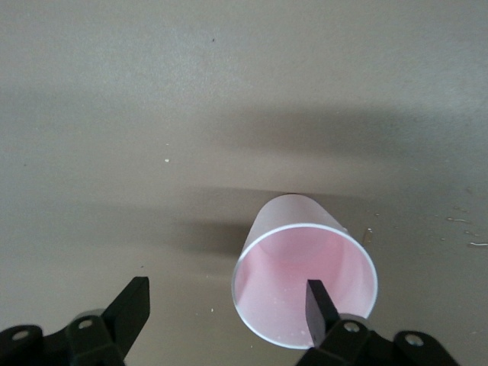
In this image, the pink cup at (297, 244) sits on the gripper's right.
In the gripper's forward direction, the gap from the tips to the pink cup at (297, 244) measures 0.072 m.
